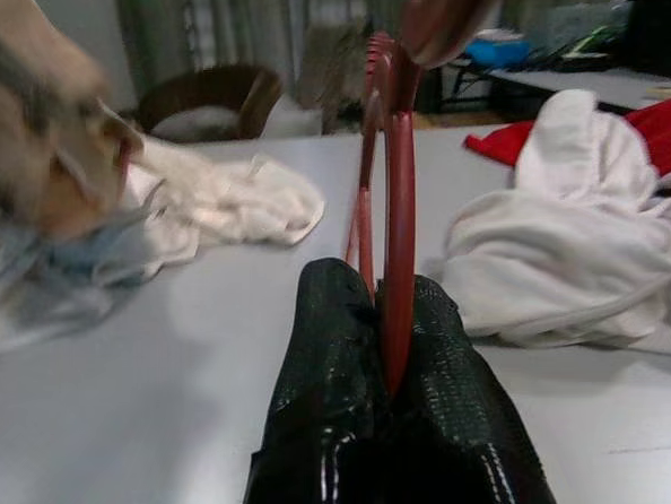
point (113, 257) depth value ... 36.5 cm
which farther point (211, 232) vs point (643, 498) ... point (211, 232)
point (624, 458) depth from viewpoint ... 20.7 cm
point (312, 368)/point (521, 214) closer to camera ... point (312, 368)
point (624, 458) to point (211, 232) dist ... 34.5 cm
